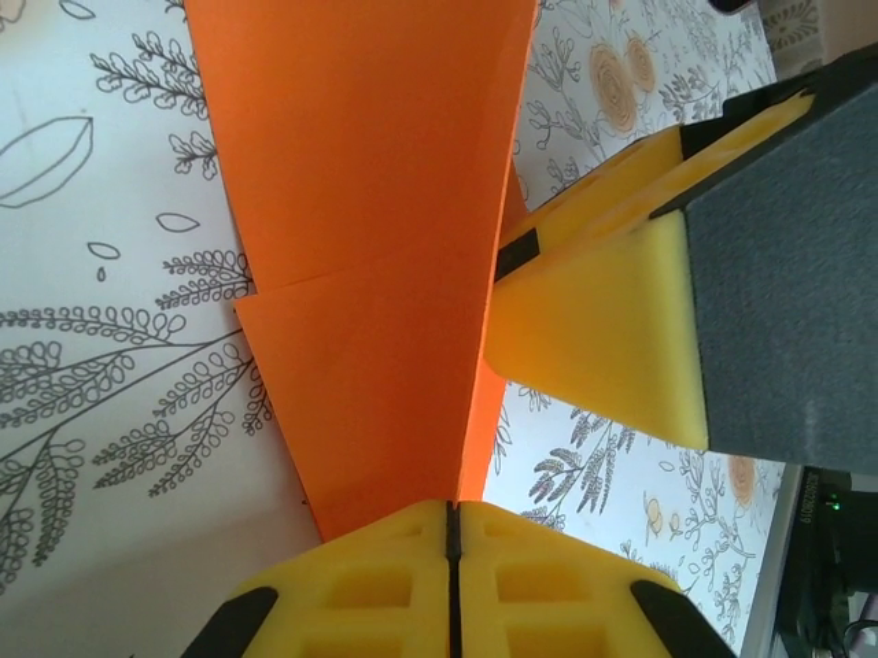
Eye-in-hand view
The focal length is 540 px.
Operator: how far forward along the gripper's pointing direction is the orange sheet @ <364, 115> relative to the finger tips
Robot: 41 mm
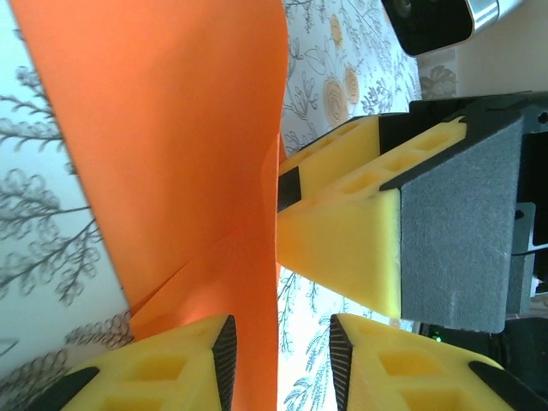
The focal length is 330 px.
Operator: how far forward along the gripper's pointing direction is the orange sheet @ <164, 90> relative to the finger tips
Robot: 34 mm
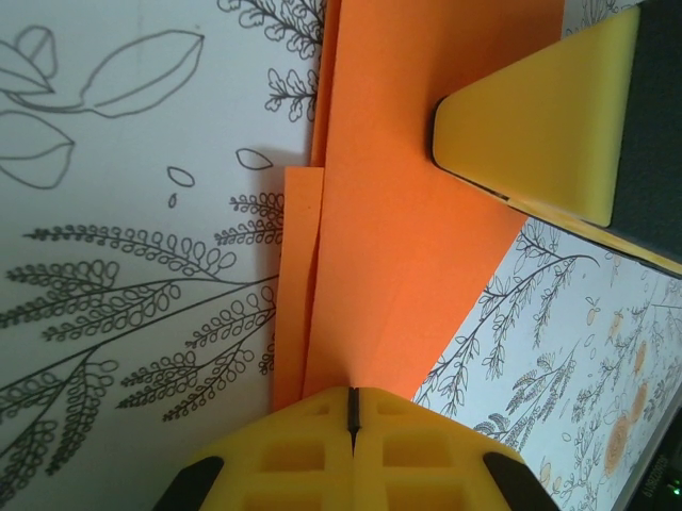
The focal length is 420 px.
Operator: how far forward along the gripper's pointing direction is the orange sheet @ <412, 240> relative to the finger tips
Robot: 21 mm
